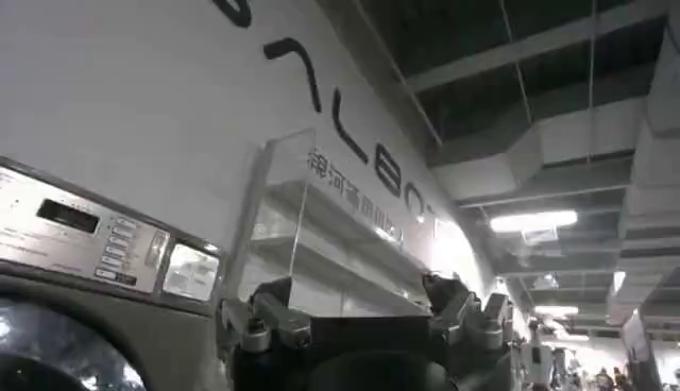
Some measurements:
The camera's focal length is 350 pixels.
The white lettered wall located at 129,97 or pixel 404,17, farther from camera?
Pixel 404,17 is deeper.
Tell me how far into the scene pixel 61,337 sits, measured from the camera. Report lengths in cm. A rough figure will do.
About 45 centimeters from the camera.
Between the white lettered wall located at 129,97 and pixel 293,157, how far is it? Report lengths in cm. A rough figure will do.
My estimate is 80 centimeters.
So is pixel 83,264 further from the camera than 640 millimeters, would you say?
Nope
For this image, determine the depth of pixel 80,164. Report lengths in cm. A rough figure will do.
Around 129 centimeters.
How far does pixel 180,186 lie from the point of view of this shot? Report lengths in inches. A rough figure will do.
Somewhere near 64 inches.
